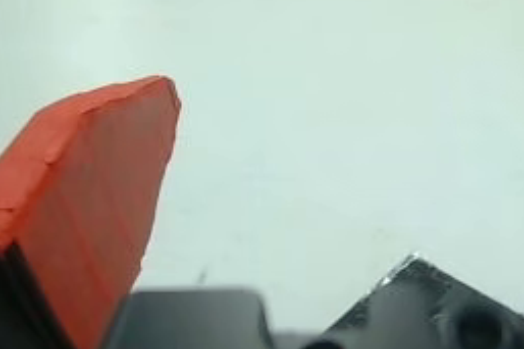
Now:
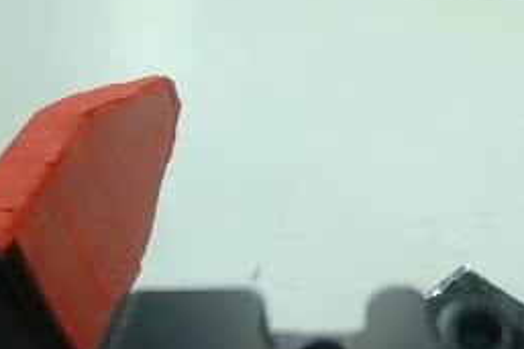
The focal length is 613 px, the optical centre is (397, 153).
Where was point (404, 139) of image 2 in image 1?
[355, 132]
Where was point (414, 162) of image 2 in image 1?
[366, 154]
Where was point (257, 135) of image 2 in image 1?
[204, 136]
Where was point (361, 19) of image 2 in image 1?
[309, 13]
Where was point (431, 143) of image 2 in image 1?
[382, 135]
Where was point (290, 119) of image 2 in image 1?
[238, 117]
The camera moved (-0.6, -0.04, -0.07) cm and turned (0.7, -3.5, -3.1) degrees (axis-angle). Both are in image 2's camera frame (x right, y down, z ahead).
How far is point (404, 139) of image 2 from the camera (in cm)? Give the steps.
Same point in image 1: (355, 132)
Lens distortion: small
Corrected for the turn = (355, 132) rotated by (-0.7, 3.5, 3.1) degrees = (393, 138)
Shift in x = 393 - 404 = -11 px
Pixels from centre = 393 - 397 = -4 px
Depth = (focal length · move right - pixels from centre · move ahead) / shift = (613 · (-0.6) - (-4) · (-0.07)) / (-11) = (-367.8 - 0.28) / (-11) = -368.08 / (-11) = 33.5 cm
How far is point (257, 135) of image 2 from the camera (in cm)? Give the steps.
Same point in image 1: (204, 136)
Lens distortion: small
Corrected for the turn = (204, 136) rotated by (-0.7, 3.5, 3.1) degrees = (245, 134)
Shift in x = 245 - 257 = -12 px
Pixels from centre = 245 - 397 = -152 px
Depth = (focal length · move right - pixels from centre · move ahead) / shift = (613 · (-0.6) - (-152) · (-0.07)) / (-12) = (-367.8 - 10.64) / (-12) = -378.44 / (-12) = 31.5 cm
